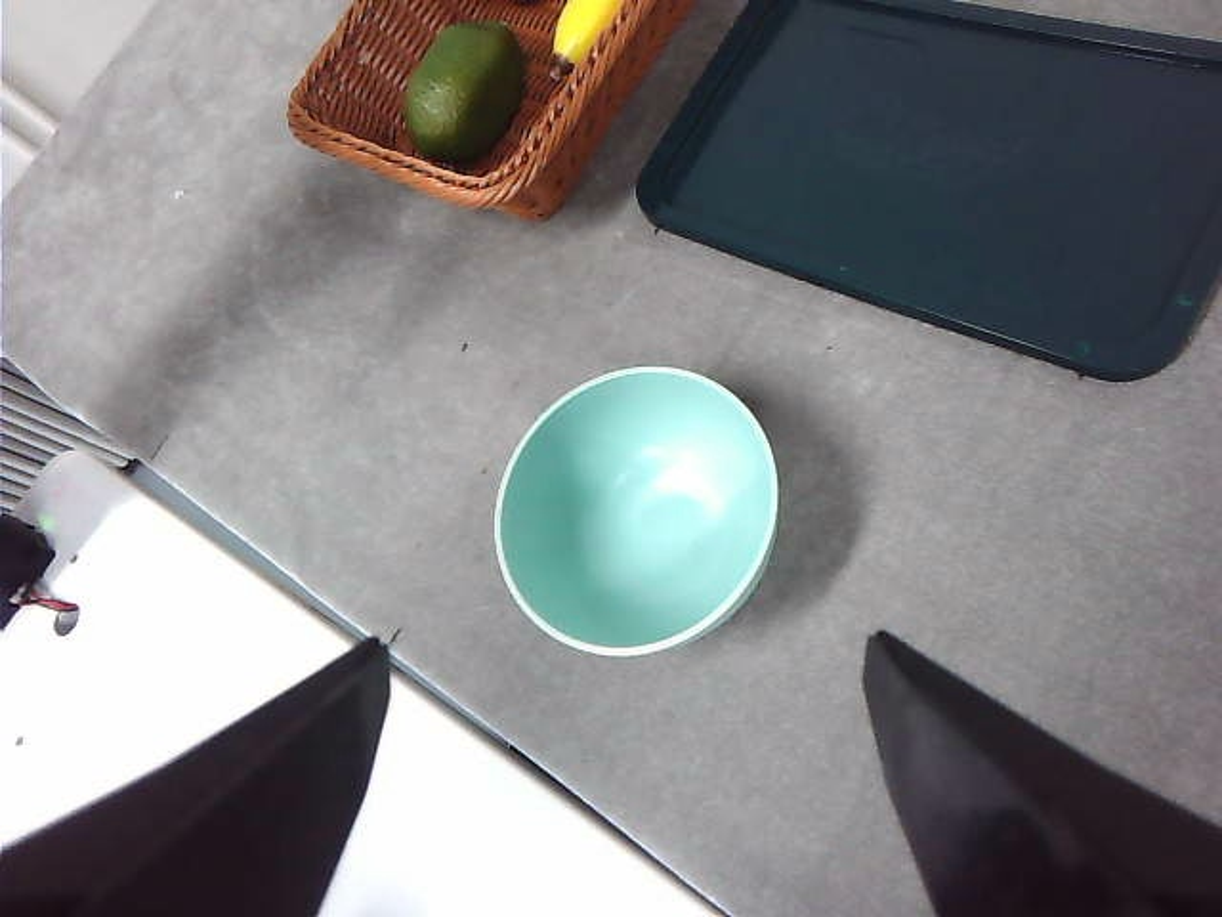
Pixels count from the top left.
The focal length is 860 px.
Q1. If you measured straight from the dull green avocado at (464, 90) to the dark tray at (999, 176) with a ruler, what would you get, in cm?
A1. 27.5 cm

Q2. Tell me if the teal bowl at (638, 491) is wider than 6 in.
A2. no

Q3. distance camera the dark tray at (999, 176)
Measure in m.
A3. 0.393 m

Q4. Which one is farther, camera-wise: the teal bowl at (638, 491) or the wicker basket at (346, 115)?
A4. the wicker basket

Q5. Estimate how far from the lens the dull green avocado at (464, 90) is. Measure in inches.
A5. 18.3 in

